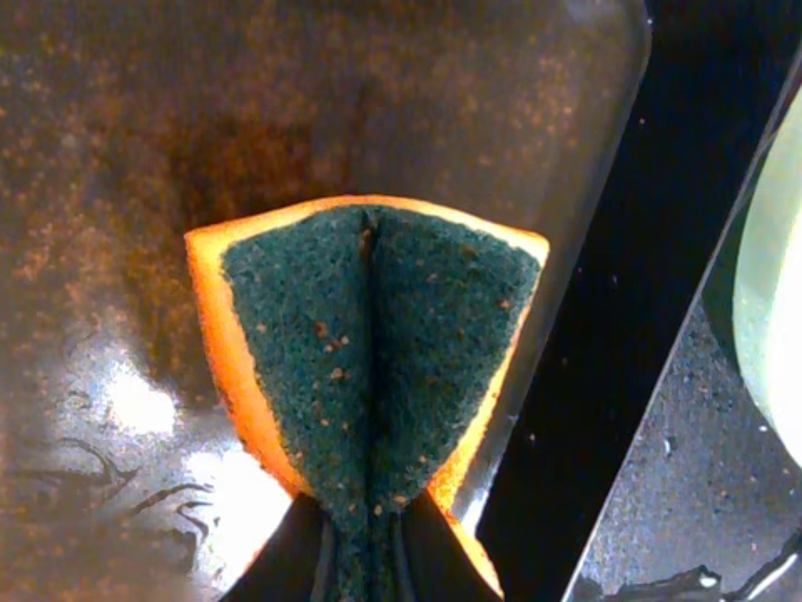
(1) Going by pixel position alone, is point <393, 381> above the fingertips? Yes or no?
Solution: yes
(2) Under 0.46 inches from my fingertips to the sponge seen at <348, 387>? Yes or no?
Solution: no
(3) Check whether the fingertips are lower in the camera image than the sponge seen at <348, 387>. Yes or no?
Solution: yes
